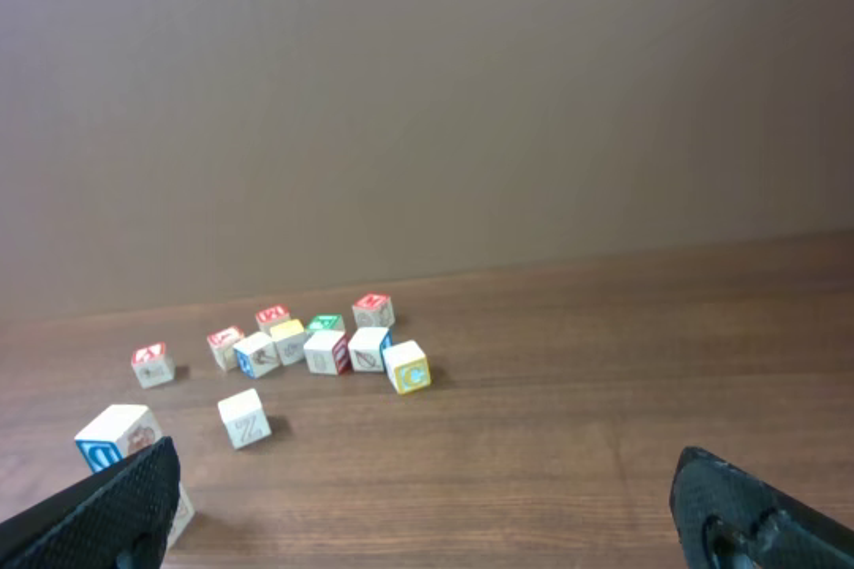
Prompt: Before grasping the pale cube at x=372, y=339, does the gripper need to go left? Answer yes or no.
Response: Yes.

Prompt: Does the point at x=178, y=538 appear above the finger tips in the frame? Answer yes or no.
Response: No.

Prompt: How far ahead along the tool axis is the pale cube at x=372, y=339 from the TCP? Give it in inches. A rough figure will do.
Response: 13

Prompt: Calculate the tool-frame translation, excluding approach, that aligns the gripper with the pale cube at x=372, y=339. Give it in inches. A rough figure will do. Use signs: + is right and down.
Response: [-2, 7]

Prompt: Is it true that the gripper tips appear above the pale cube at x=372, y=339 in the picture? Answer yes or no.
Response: No.

